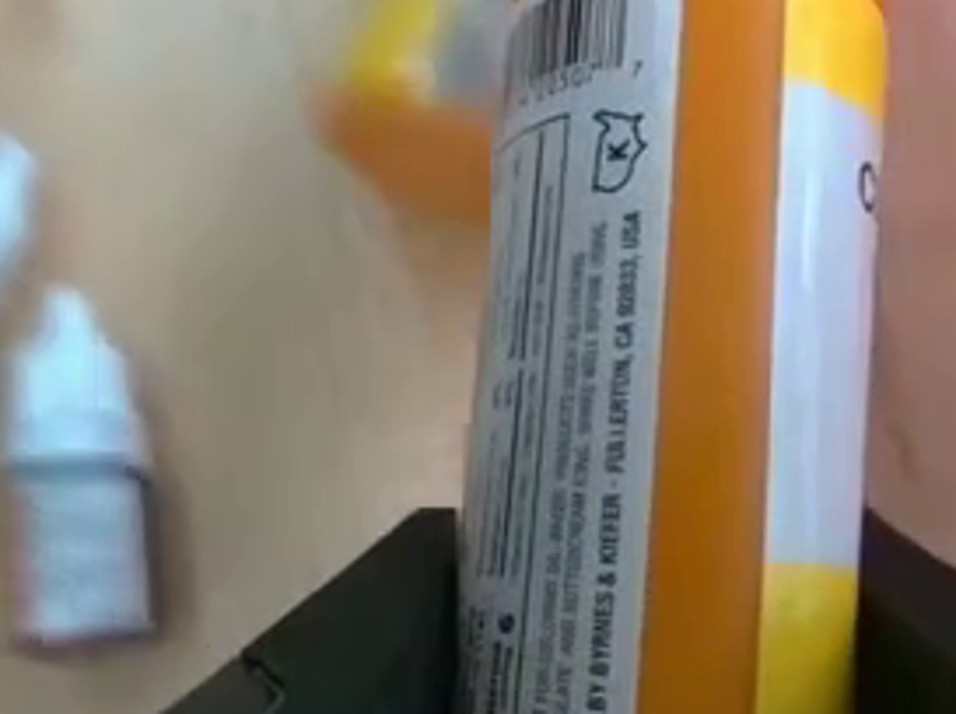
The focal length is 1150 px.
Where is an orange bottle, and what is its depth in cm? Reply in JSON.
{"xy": [667, 435], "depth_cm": 8.2}
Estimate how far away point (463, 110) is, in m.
0.17
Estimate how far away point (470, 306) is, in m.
0.17
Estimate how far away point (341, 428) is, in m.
0.16
